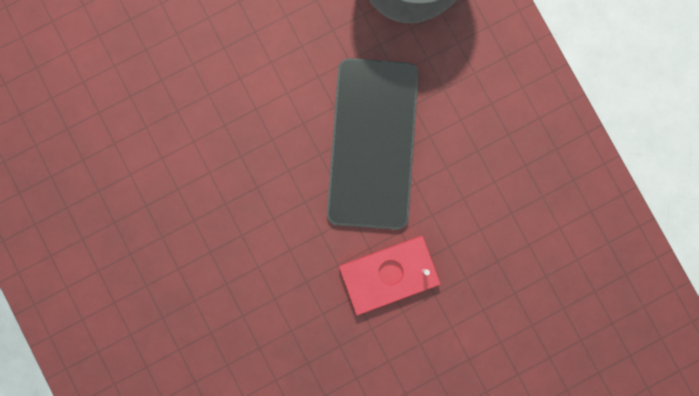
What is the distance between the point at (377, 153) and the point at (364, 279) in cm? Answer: 12
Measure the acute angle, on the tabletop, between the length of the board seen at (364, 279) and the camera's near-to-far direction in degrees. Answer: 70
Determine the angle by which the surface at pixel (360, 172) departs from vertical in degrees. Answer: 90
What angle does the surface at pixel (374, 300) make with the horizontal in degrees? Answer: 0
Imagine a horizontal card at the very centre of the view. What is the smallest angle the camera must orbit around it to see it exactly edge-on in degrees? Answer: 86
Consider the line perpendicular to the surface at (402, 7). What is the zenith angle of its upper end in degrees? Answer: 88
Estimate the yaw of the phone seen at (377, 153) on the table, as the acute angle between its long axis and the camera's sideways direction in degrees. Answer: 86
